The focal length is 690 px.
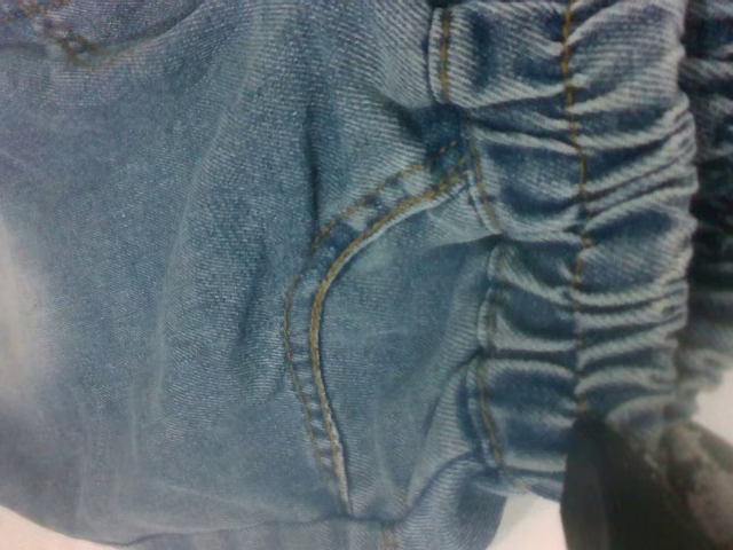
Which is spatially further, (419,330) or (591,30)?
(419,330)

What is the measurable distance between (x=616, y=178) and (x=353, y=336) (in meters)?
0.068

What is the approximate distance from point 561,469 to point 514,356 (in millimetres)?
22

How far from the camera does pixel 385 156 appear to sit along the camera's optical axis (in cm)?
13.7

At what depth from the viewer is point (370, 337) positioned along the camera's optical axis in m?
0.158

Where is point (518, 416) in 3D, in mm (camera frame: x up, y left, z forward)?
(-26, -31, 135)

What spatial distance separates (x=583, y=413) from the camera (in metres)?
0.130

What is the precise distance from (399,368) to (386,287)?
0.020m

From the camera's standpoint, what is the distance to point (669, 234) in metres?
0.116

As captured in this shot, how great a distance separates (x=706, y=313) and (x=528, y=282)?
0.032 m

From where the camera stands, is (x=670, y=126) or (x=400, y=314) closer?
(x=670, y=126)

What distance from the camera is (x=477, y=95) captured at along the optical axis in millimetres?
123

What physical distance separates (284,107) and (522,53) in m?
0.052

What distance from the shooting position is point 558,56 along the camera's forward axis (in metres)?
0.114

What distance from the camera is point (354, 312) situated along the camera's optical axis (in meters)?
0.156

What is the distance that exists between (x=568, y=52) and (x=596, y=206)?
0.026m

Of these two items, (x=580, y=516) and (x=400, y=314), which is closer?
(x=580, y=516)

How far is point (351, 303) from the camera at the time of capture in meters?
0.155

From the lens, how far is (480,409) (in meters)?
0.139

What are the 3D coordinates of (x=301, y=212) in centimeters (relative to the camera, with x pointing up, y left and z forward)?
(1.5, 1.3, 15.2)

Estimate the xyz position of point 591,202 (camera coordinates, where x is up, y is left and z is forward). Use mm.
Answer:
(13, -40, 120)
